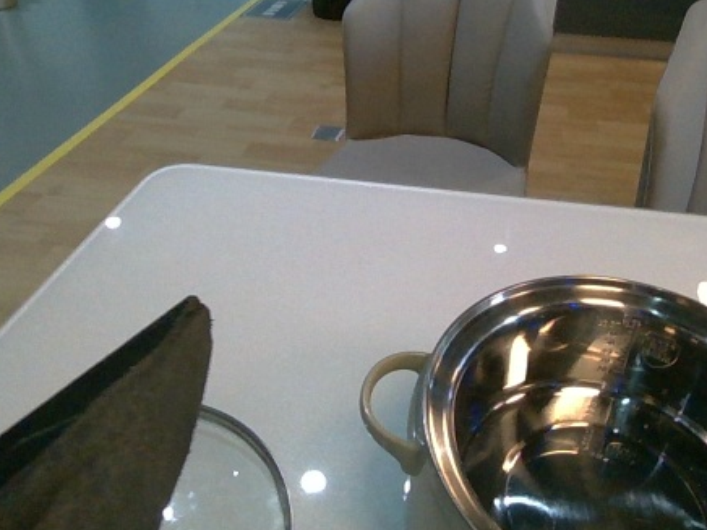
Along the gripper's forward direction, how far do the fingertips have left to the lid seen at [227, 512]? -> 193 mm or so.
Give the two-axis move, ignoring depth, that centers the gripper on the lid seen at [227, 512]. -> Move 133 mm left and 343 mm down to align with the lid seen at [227, 512].
